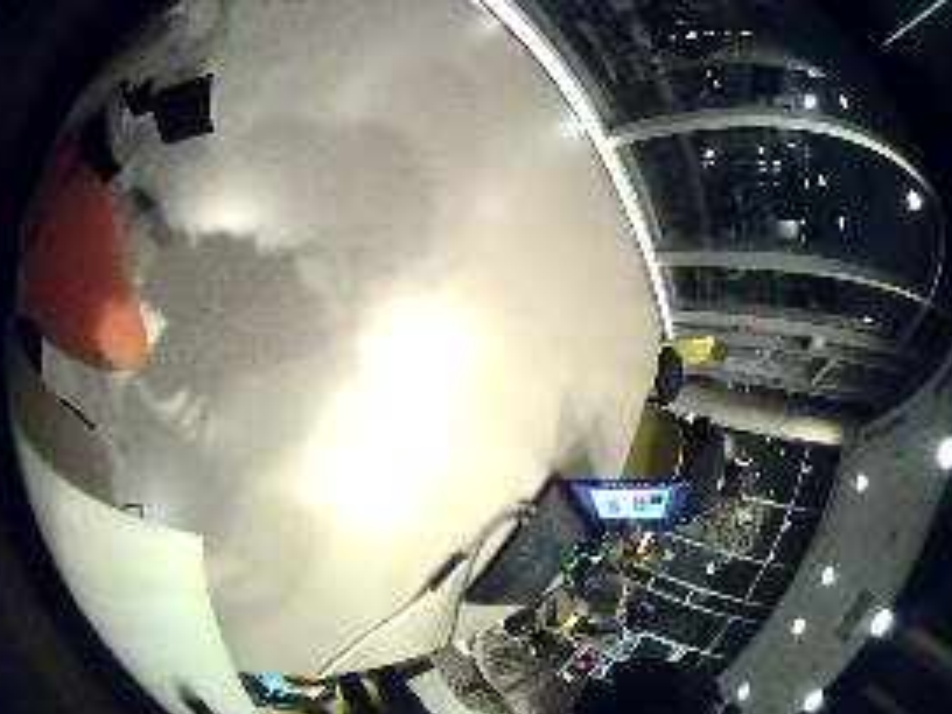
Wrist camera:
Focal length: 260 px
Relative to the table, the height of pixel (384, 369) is 0.000 m.
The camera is 0.203 m above the table.
